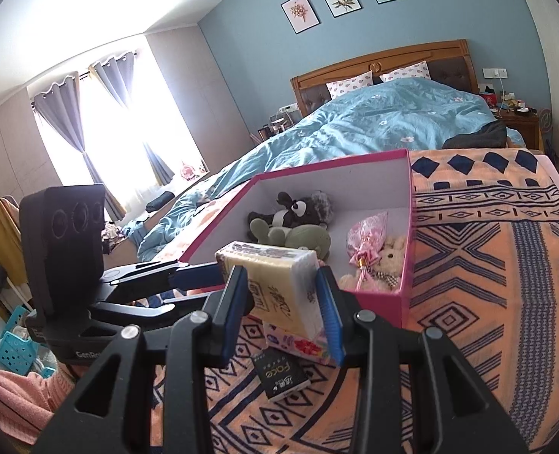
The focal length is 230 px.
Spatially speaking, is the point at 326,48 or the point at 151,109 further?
the point at 151,109

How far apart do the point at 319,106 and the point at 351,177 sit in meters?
2.062

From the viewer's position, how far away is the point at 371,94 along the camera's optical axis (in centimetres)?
139.7

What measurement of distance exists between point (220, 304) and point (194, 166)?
9.281ft

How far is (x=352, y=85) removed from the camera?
1.648 meters

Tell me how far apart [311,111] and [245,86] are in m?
0.990

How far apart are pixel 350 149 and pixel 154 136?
2.270 meters

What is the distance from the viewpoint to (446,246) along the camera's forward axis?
258 millimetres

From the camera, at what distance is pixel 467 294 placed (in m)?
0.194

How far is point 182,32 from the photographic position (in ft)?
6.464

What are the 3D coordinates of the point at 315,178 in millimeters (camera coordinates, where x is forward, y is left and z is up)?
(400, -64, 84)

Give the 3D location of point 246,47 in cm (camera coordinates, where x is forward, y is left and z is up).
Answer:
(211.2, 39.4, 208.2)

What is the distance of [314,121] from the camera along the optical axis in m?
1.618

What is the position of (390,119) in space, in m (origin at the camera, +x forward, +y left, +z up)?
(1.076, -0.609, 0.579)

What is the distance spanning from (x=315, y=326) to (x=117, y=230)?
2.369 m

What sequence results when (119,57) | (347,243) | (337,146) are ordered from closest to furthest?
(347,243) < (337,146) < (119,57)

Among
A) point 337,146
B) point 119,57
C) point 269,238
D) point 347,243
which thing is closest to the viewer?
point 347,243

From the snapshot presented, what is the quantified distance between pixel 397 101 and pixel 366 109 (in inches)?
8.98

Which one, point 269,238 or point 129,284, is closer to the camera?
point 129,284

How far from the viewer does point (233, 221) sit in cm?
41.2

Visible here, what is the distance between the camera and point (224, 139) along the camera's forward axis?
2.676m

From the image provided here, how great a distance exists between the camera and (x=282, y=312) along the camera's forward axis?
128 mm

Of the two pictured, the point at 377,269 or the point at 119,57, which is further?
the point at 119,57
